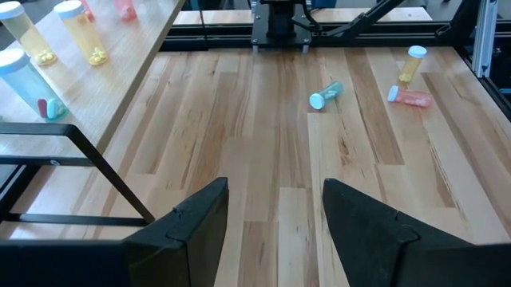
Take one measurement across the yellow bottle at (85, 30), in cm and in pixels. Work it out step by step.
Real size ≈ 2.4 cm
Edges: (74, 38), (93, 25)
Size in pixels = √((93 - 74)² + (38 - 25)²) = 23 px
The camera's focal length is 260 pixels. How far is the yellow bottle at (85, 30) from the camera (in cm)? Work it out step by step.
Depth = focal length · real size / size in pixels = 260 · 2.4 / 23 = 27.1 cm
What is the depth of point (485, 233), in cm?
29.3
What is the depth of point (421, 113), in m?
0.41
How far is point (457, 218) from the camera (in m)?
0.30
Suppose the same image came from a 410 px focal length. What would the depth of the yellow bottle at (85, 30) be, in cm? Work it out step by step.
Depth = focal length · real size / size in pixels = 410 · 2.4 / 23 = 42.8 cm
